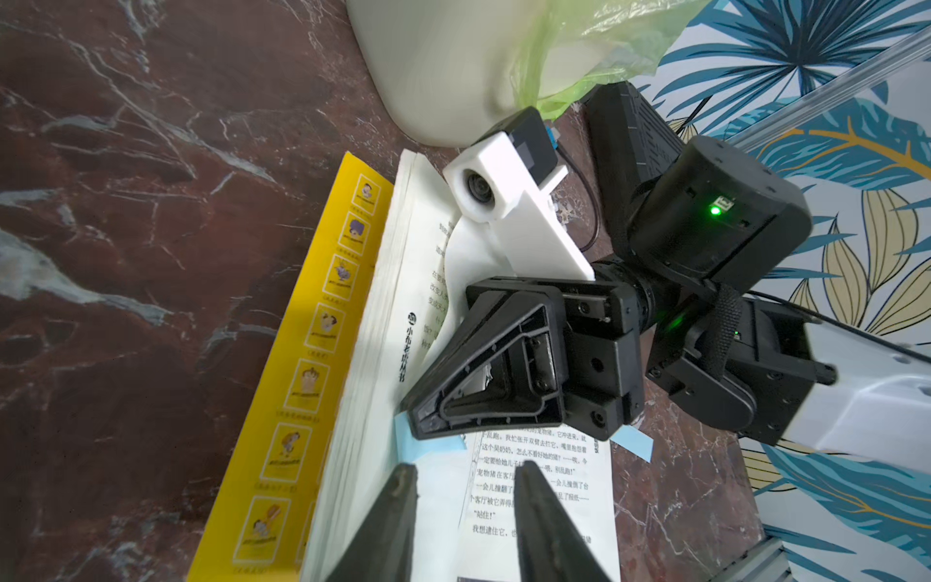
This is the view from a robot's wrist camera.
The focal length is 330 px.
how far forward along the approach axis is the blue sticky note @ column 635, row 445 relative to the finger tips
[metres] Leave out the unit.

0.215

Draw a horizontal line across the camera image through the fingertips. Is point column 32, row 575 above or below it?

below

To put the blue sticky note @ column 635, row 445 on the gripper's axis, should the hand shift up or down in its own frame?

down

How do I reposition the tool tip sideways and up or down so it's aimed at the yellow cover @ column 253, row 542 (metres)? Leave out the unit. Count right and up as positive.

[-0.084, -0.055]

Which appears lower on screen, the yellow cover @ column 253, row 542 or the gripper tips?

the yellow cover @ column 253, row 542

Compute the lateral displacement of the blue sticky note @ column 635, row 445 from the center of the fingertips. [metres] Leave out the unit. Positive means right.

+0.211

